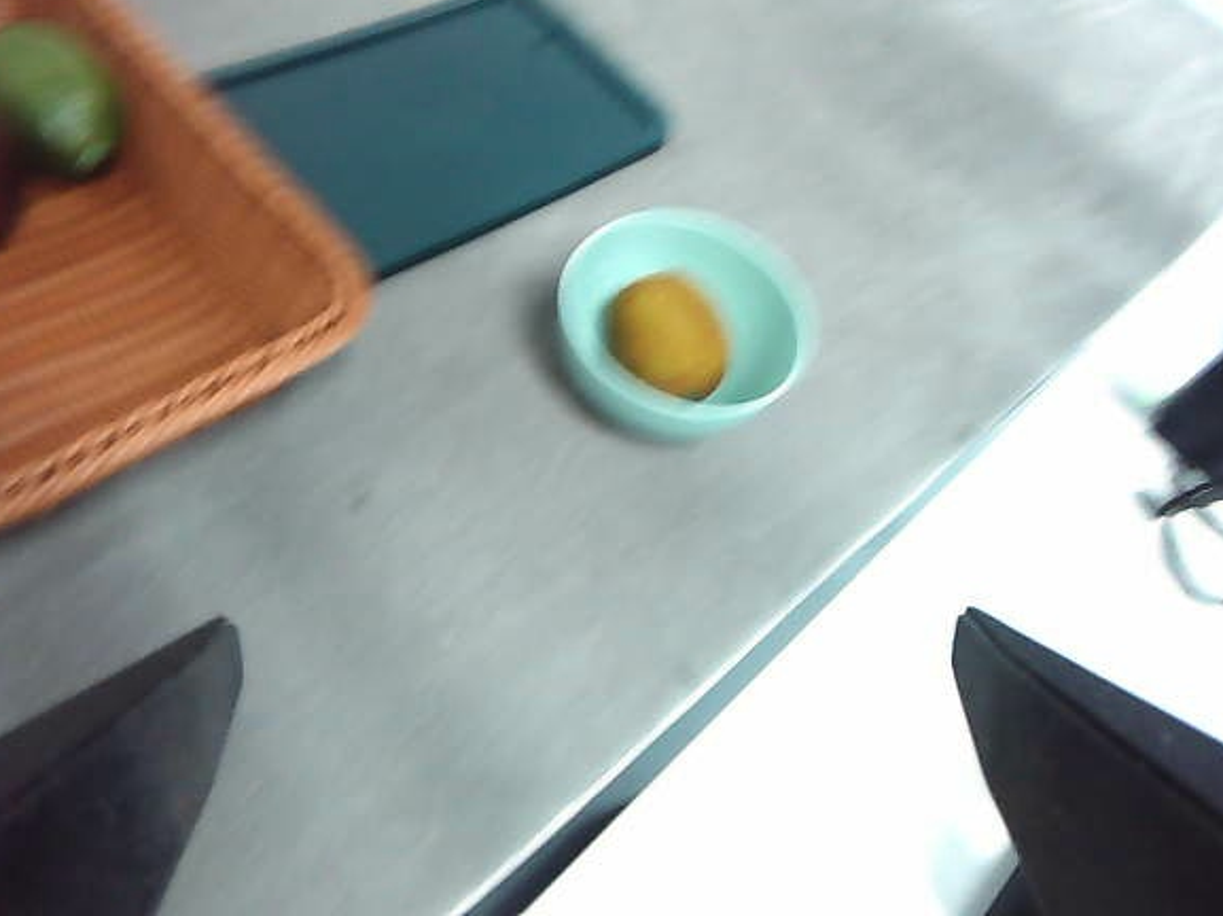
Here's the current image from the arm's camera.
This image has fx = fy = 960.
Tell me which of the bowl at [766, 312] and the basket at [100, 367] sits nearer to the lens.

the basket

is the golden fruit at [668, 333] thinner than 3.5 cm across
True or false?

false

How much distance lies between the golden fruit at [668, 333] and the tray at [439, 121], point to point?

21 cm

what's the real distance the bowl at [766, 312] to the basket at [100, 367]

31 cm

